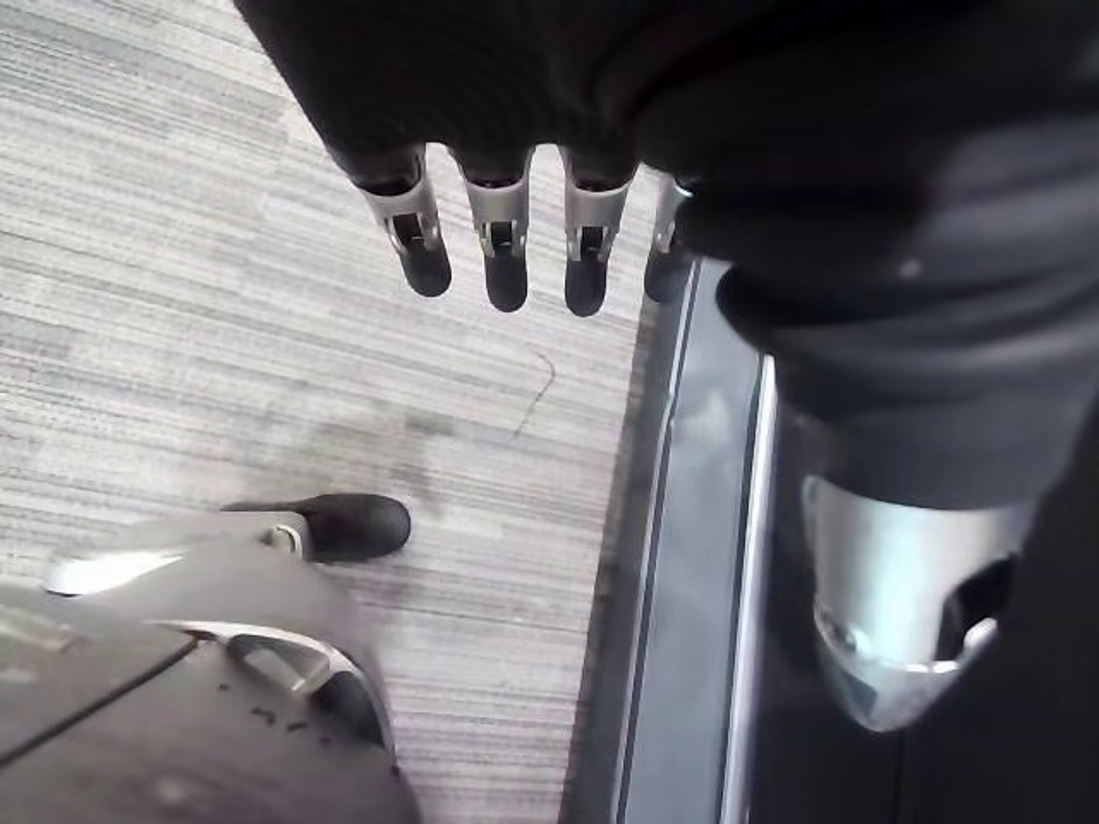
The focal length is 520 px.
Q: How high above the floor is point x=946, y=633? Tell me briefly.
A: Its height is 54.3 cm.
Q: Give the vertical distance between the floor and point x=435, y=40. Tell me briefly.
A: It's 54.6 cm up.
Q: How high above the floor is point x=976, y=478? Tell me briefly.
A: Its height is 55.8 cm.
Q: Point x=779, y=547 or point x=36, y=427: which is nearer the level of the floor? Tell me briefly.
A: It's point x=36, y=427.
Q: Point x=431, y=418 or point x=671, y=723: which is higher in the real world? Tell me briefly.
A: Point x=671, y=723 is higher.
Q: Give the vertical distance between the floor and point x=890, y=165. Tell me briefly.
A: Its height is 57.2 cm.
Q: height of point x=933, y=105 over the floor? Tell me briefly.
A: Its height is 57.7 cm.
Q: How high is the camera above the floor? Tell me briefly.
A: The camera is at 60.7 cm.
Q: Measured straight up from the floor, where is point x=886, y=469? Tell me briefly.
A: It's 55.2 cm up.
